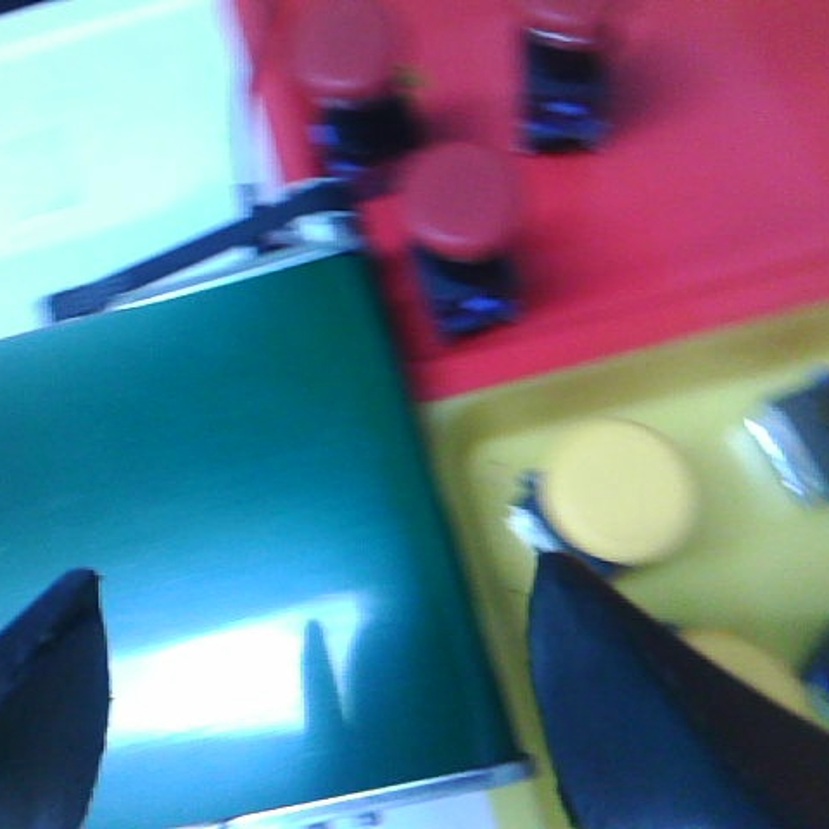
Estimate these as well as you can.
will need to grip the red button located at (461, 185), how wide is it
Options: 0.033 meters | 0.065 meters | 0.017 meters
0.033 meters
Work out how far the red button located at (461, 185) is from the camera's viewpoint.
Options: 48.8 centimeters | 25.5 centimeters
25.5 centimeters
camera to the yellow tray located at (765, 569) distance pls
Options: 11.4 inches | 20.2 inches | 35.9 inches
11.4 inches
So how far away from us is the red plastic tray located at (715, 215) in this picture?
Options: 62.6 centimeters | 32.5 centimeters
32.5 centimeters
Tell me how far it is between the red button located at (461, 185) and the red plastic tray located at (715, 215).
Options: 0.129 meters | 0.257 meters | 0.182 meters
0.129 meters
